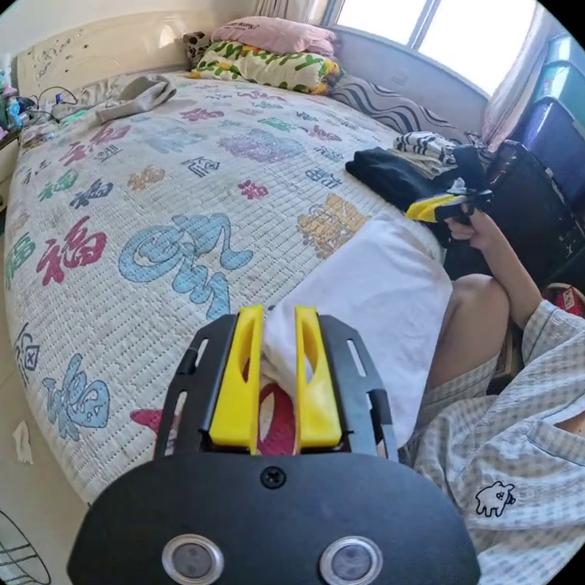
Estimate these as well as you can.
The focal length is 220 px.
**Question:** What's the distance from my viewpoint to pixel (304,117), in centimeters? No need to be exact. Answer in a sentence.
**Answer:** From the lens, pixel (304,117) is about 66 cm away.

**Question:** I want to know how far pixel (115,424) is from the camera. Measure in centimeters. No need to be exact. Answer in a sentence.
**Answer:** Pixel (115,424) is at a depth of 14 cm.

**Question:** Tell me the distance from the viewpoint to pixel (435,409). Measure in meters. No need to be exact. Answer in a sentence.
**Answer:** Measured from the camera, pixel (435,409) is 0.43 m away.

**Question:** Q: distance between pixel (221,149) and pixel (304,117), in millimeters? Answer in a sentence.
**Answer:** Pixel (221,149) and pixel (304,117) sit about 445 mm from each other.

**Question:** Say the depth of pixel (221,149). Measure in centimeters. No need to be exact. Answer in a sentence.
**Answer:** In this image, the depth of pixel (221,149) is roughly 42 cm.

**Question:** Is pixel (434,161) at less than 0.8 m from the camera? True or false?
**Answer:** true

